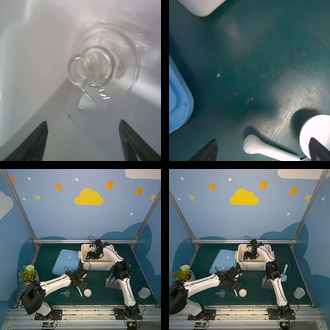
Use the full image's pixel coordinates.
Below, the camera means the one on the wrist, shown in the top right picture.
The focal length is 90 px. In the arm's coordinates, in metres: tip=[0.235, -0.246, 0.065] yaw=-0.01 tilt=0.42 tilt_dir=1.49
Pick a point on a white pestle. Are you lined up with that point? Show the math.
White pestle: at (260, 146)
Where the gripper would land: (260, 120)
Offset right in the picture ~ 0.000 m
Offset up in the picture ~ -0.032 m
Picture right, in the arm's axes = (cos(yaw), sin(yaw)) = (cos(-0.01), sin(-0.01)) = (1.000, -0.010)
Picture up, in the arm's axes = (-sin(yaw), cos(yaw)) = (0.010, 1.000)
Move = offset right * picture right + offset up * picture up = 0.000 * (1.000, -0.010) + (-0.032) * (0.010, 1.000) = (0.000, -0.032) m
Goal = tip + move = (0.235, -0.246) + (0.000, -0.032) = (0.235, -0.278) m
Distance to move = sqrt(0.000**2 + (-0.032)**2) = 0.032 m
Lined up (within 0.02 m)? 0.032 >= 0.02, so no
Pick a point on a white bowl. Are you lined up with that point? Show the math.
White bowl: at (321, 131)
Where the gripper would land: (260, 120)
Offset right in the picture ~ 0.095 m
Offset up in the picture ~ -0.013 m
Picture right, in the arm's axes = (cos(yaw), sin(yaw)) = (cos(-0.01), sin(-0.01)) = (1.000, -0.010)
Picture up, in the arm's axes = (-sin(yaw), cos(yaw)) = (0.010, 1.000)
Move = offset right * picture right + offset up * picture up = 0.095 * (1.000, -0.010) + (-0.013) * (0.010, 1.000) = (0.095, -0.014) m
Goal = tip + move = (0.235, -0.246) + (0.095, -0.014) = (0.330, -0.260) m
Distance to move = sqrt(0.095**2 + (-0.014)**2) = 0.096 m
Lined up (within 0.02 m)? 0.096 >= 0.02, so no
